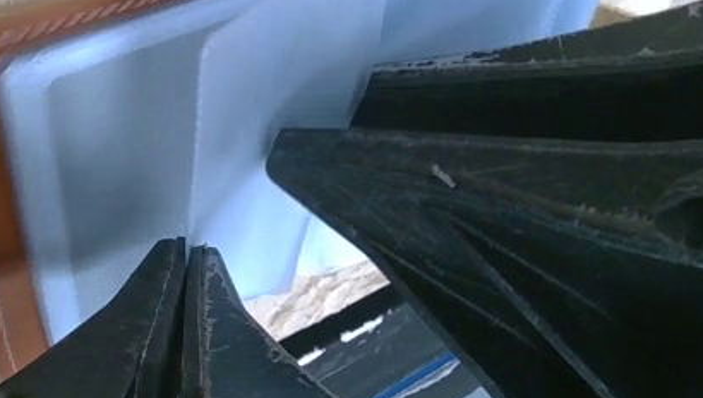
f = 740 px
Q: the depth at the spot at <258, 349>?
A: 0.092 metres
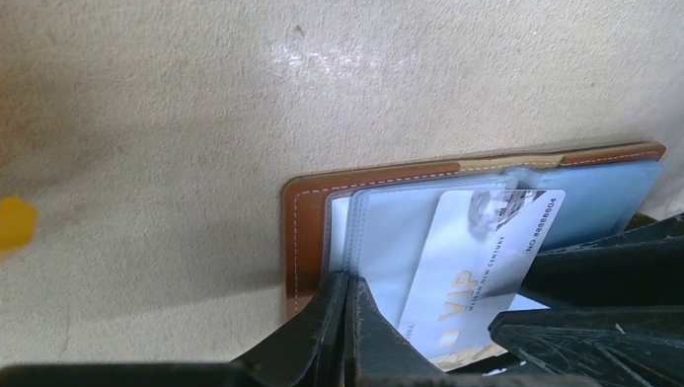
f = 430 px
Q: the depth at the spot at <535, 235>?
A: 0.159 metres
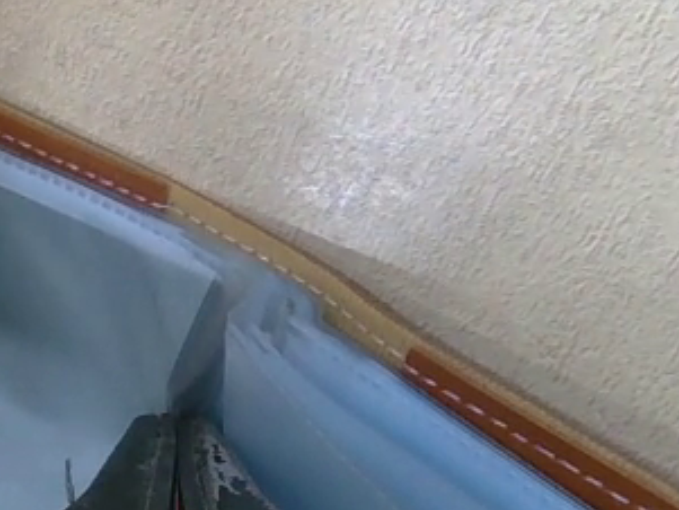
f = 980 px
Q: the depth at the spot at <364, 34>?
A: 0.124 metres
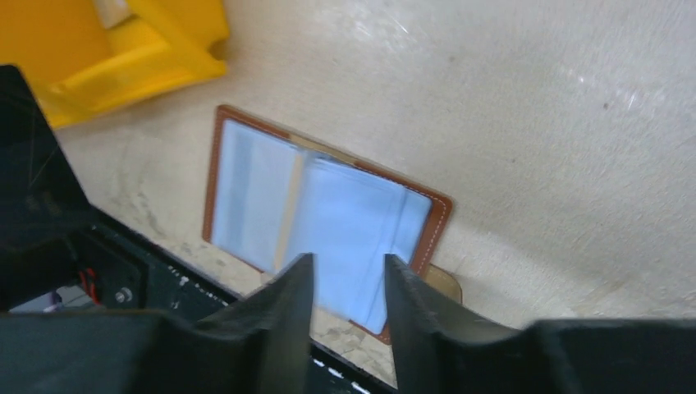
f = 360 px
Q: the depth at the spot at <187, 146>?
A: 0.252 metres
